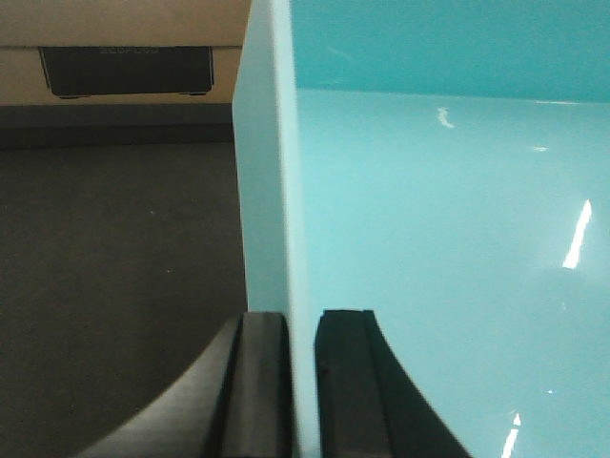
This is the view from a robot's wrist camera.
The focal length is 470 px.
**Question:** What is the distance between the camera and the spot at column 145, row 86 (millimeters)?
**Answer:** 733 millimeters

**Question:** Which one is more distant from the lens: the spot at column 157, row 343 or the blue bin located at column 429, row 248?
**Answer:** the spot at column 157, row 343

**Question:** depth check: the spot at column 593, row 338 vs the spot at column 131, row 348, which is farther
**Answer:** the spot at column 131, row 348

